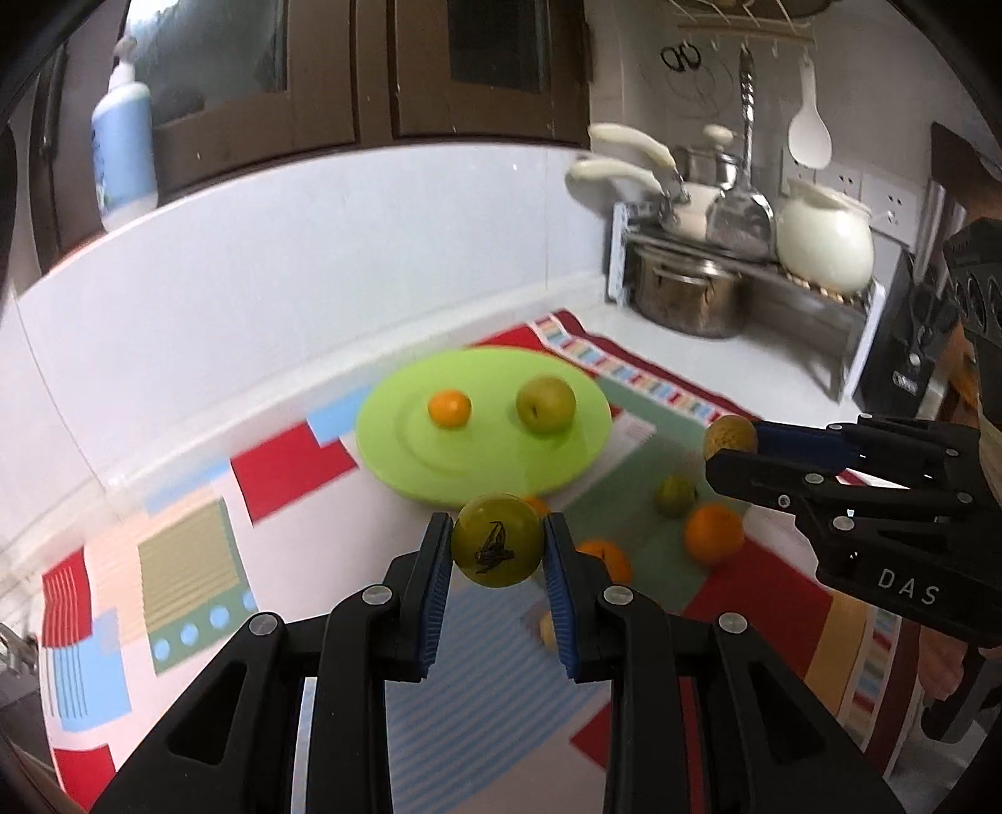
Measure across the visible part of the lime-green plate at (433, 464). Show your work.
True span: about 21.6 cm
Edges: (357, 442), (608, 407)
Span in the image = sqrt((608 - 357)^2 + (442 - 407)^2) = 253 px
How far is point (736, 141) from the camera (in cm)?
35.7
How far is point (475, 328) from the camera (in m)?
0.438
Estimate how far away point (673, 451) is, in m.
0.306
